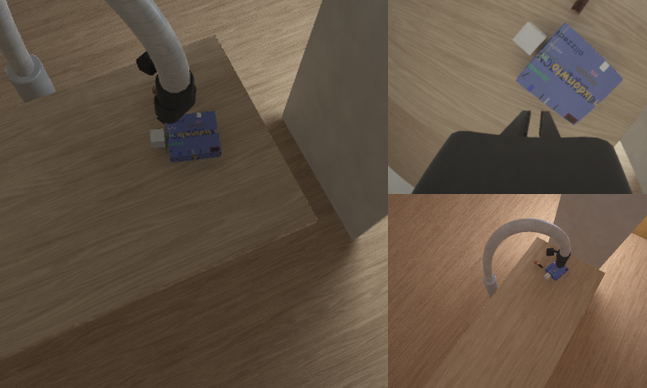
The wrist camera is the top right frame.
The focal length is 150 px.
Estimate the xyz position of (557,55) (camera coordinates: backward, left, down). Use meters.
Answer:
(-0.191, -0.051, -0.054)

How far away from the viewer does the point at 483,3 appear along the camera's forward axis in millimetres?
208

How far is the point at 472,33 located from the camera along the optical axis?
235 mm

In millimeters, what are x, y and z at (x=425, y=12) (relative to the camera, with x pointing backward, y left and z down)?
(-236, 191, -150)

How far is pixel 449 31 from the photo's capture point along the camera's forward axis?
0.24 metres

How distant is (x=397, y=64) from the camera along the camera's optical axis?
12.35 inches

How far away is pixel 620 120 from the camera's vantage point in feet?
0.82

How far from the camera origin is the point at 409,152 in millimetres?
1993

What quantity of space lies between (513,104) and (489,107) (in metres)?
0.05

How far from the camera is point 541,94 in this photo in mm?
223

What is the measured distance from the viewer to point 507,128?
0.297ft

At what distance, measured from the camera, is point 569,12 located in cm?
18.7

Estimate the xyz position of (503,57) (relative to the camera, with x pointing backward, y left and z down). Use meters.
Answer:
(-0.242, 0.023, -0.062)
